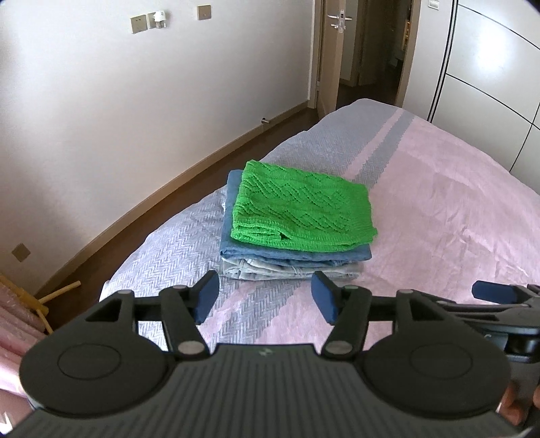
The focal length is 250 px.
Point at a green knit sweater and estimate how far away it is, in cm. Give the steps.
Position in the image: (287, 209)
Endpoints: (236, 199), (372, 225)
Size in pixels = √((372 - 236)² + (225 - 199)²) = 138 px
True size ≈ 26.2 cm
Depth = focal length × true size / size in pixels = 250 × 26.2 / 138 = 47.5 cm
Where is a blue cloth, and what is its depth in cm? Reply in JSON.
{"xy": [231, 248], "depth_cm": 40.7}
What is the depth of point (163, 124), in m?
1.24
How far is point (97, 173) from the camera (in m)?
1.02
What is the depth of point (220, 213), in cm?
57.2
